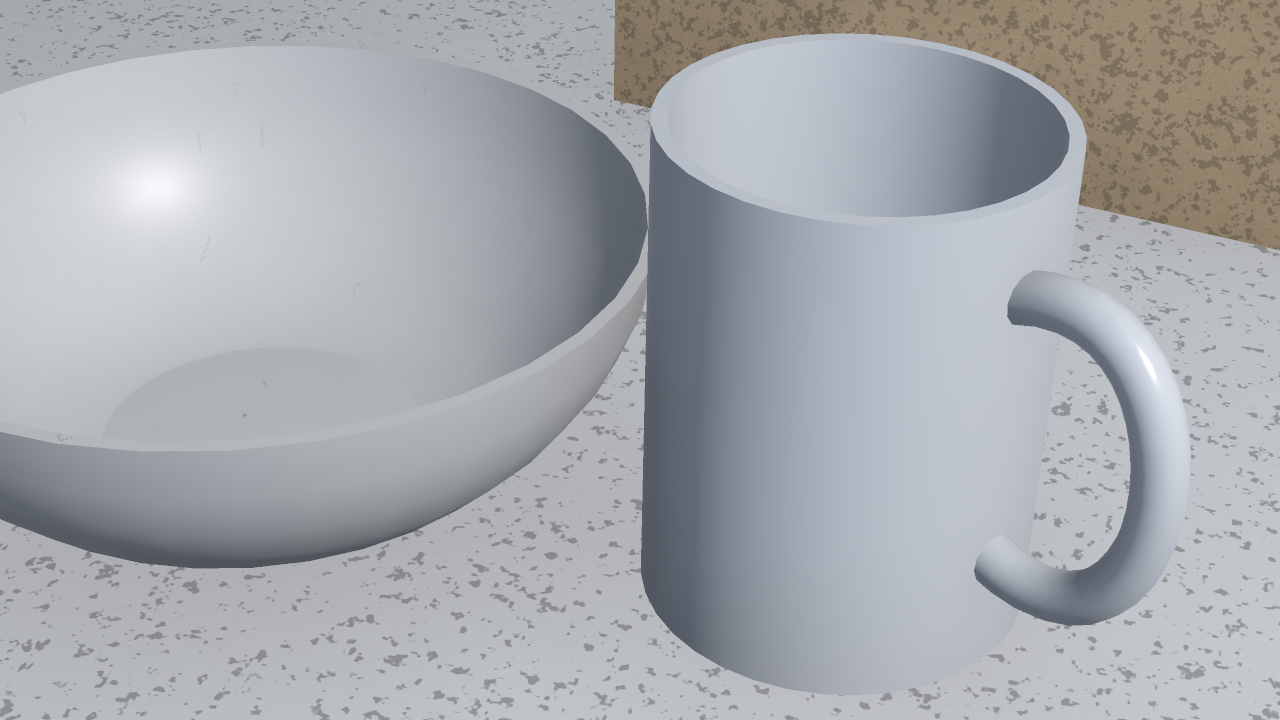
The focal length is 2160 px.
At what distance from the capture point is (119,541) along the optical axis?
394 millimetres

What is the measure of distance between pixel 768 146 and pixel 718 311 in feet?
0.202

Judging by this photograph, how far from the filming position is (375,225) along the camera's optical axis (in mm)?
515

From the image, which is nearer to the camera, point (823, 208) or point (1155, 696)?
point (1155, 696)

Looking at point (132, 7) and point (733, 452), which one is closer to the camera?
point (733, 452)

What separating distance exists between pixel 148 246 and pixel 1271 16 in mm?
277

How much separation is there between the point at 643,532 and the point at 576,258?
79 mm

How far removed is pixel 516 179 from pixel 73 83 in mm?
105

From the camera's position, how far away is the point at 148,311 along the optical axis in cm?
50.2

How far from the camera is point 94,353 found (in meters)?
0.490

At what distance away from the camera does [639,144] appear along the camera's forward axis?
600 mm

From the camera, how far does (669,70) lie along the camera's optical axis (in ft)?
2.005

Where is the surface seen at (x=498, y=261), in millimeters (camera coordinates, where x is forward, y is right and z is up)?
(499, -33, 23)

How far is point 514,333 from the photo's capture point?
1.596 feet

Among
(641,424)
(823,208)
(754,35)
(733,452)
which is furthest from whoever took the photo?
(754,35)

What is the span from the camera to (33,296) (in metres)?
0.489

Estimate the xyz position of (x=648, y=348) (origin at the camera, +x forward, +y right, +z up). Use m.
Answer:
(0.405, 0.002, 0.002)
